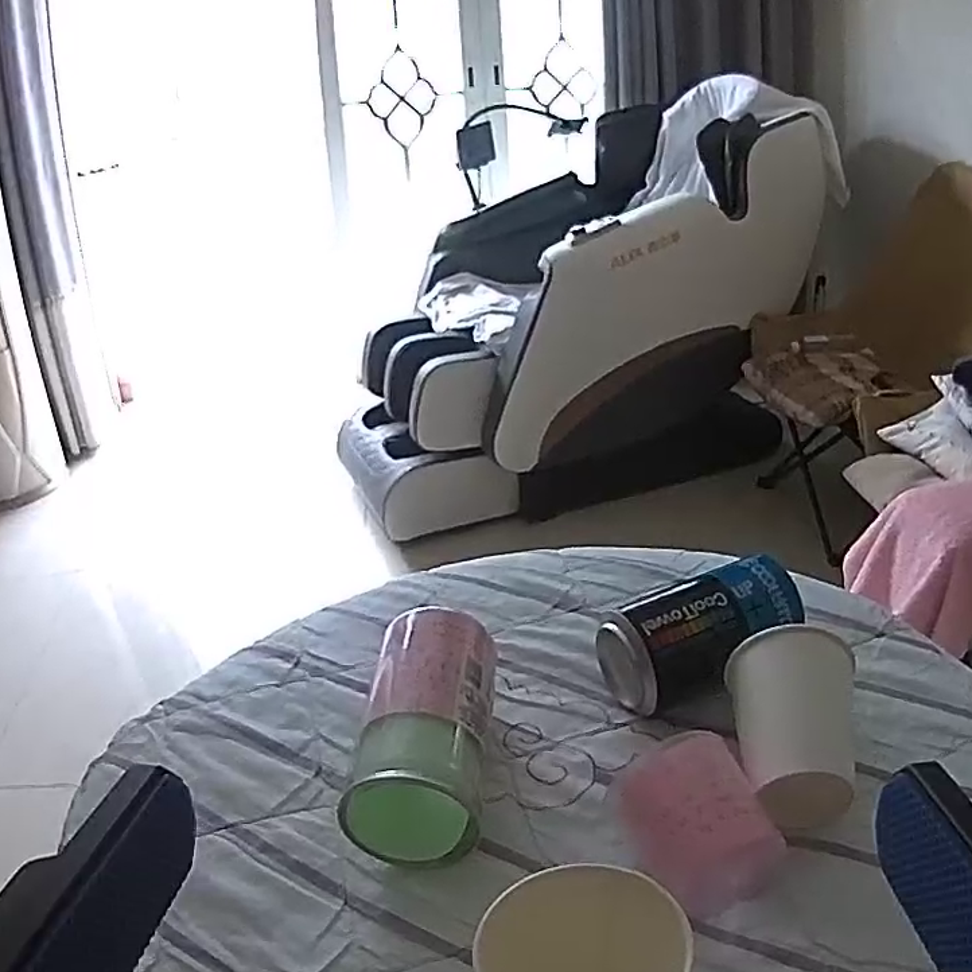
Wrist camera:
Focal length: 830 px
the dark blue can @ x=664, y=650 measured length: 120 mm
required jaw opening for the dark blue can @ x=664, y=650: 60 mm
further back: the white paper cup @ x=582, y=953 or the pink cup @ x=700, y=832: the pink cup
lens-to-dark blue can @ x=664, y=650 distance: 425 mm
